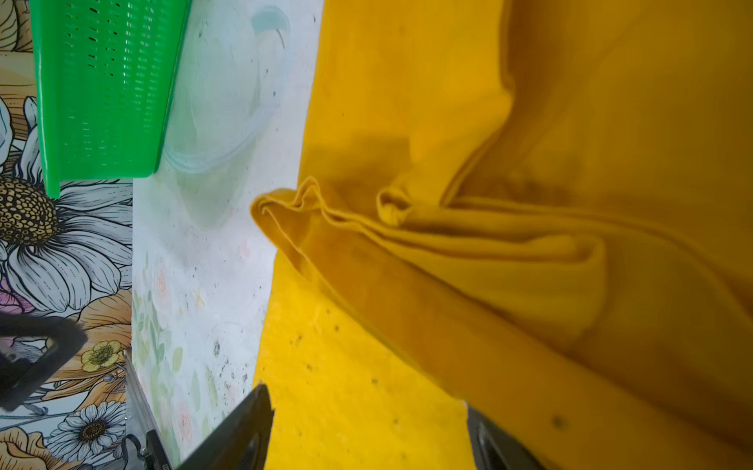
> you're the gripper. is the green basket near <106, 44> less than 20 inches from your fingertips?
A: No B: Yes
B
